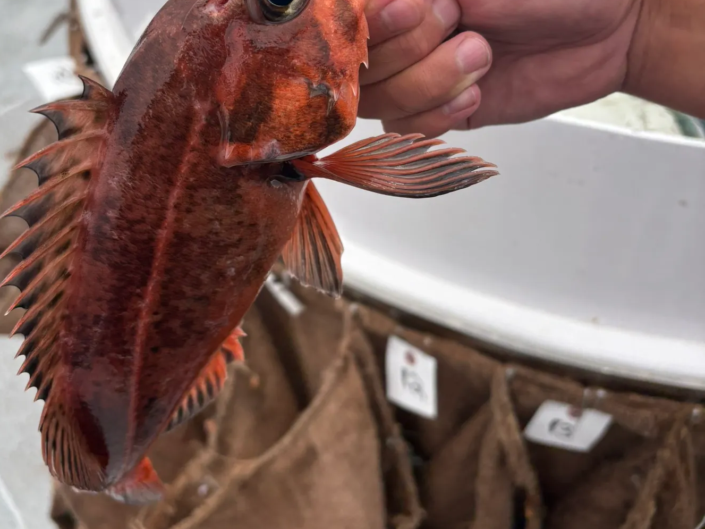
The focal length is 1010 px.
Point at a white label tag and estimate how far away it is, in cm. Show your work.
Location: (567, 426)
Edge pixels: (526, 426), (608, 427)
Size in pixels = sqrt((608 - 526)**2 + (427 - 426)**2) = 82 px
Real size ~ 5.0 cm
Distance = focal length * real size / size in pixels = 1010 * 5.0 / 82 = 61.6 cm
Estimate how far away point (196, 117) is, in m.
0.402
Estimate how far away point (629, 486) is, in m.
0.636
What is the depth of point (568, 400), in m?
0.605
